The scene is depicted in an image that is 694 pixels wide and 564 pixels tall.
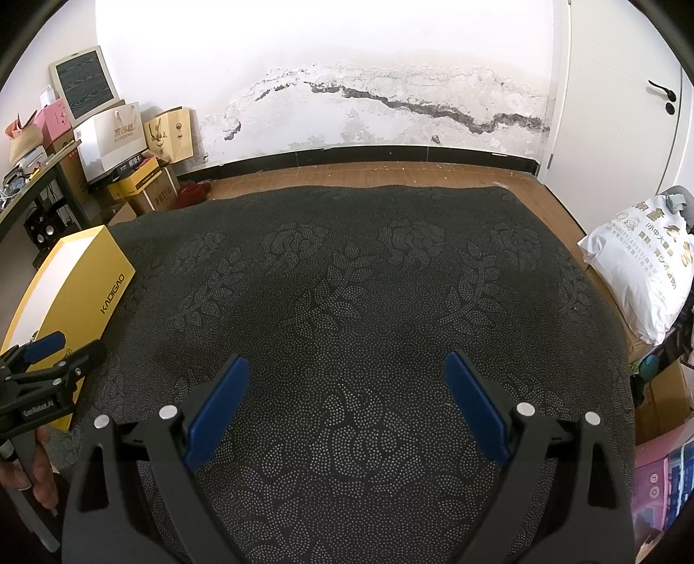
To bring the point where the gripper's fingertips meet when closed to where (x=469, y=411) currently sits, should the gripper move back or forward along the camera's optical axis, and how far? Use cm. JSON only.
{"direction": "back", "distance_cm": 4.2}

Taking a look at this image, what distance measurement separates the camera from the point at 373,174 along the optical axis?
1.386 meters

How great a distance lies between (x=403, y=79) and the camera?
1098 millimetres

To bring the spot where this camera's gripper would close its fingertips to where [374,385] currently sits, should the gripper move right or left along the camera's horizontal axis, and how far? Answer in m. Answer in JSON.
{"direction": "right", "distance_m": 0.022}

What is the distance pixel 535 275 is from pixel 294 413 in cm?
33.1

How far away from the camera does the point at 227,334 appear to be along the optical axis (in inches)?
10.57

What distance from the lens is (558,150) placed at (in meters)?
1.068

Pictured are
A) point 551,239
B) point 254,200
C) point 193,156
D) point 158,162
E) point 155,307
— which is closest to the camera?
point 155,307

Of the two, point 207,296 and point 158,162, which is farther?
point 158,162

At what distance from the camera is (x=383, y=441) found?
19.1 centimetres

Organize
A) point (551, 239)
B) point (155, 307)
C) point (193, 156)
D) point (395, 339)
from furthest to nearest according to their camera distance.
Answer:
point (193, 156) → point (551, 239) → point (155, 307) → point (395, 339)

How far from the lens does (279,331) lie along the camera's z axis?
26.8 cm

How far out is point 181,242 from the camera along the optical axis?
39.1 cm

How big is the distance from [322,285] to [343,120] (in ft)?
4.489

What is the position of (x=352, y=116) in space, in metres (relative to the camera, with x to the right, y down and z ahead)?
(0.024, -0.944, 1.288)

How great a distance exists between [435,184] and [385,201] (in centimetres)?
104.0

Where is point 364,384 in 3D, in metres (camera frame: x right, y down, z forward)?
(0.014, 0.089, 0.227)

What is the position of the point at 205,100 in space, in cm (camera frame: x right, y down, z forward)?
(-85.5, -109.8, 113.0)

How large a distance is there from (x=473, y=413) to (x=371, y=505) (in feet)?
0.482

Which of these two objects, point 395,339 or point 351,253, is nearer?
point 395,339

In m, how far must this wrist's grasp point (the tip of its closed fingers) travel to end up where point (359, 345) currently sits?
0.126

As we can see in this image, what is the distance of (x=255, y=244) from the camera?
0.364m

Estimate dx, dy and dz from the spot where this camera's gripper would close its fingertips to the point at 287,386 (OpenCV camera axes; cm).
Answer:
(-5.7, 5.8, 9.9)

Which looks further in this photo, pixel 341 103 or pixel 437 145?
pixel 437 145

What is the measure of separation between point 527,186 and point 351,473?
1.747 metres

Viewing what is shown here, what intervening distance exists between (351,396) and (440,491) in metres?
0.118

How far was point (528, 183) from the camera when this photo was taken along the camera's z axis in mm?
1318
